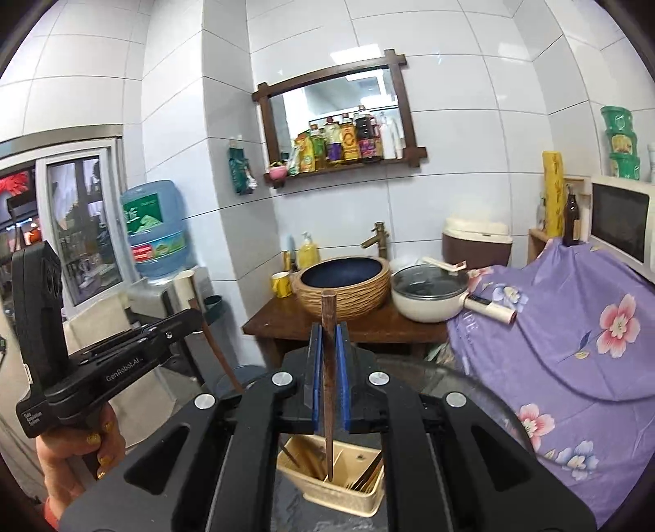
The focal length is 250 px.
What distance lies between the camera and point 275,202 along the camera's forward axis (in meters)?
1.296

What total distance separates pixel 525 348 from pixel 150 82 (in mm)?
1978

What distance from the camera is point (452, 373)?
1.824ft

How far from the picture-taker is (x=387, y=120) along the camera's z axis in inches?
37.37

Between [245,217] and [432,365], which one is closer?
[432,365]

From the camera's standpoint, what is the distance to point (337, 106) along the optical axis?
1.038m

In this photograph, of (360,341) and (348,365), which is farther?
(360,341)

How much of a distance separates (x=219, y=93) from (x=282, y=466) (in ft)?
4.195

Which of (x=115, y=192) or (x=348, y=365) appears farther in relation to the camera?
(x=115, y=192)

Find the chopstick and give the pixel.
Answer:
(329, 393)

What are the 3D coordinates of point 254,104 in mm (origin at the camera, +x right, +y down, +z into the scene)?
(-393, -861, 1118)

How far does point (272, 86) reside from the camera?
1.036 metres

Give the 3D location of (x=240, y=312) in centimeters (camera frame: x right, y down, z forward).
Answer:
(-39.0, 21.4, 107.0)

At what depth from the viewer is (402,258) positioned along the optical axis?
1.190 metres

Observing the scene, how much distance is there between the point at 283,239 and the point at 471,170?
101.6 cm

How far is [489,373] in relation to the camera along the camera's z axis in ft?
1.956

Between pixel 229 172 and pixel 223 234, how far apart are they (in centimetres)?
27.7

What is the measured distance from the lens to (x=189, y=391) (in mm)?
974
